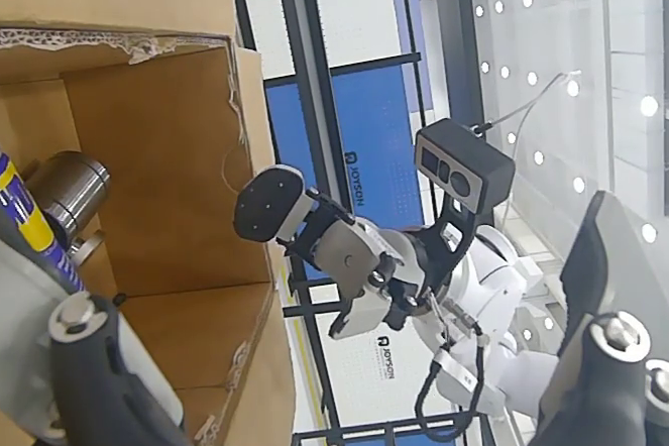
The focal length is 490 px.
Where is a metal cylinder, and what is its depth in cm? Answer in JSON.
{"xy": [70, 185], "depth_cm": 34.6}
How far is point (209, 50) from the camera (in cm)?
41.1
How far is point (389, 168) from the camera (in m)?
3.310
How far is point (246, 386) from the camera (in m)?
0.325
